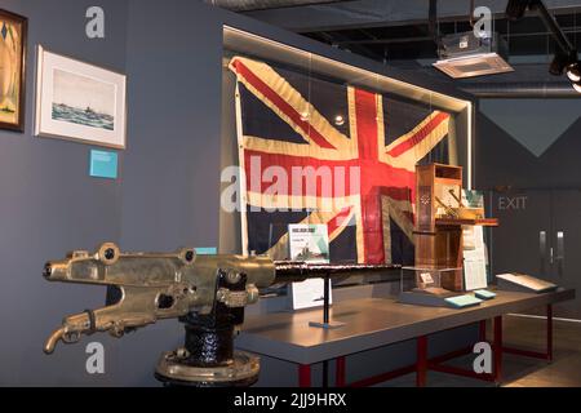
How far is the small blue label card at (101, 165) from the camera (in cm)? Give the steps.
Endpoints: (103, 150), (103, 178)
True size ≈ 12.5 cm
Size in pixels = 178 − 150 = 28 px
Focal length ≈ 580 px
Depth = focal length × true size / size in pixels = 580 × 12.5 / 28 = 258.9 cm
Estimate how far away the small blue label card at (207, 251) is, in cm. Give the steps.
Endpoints: (194, 250), (217, 250)
True size ≈ 11.8 cm
Size in pixels = 217 − 194 = 23 px
Depth = focal length × true size / size in pixels = 580 × 11.8 / 23 = 297.6 cm
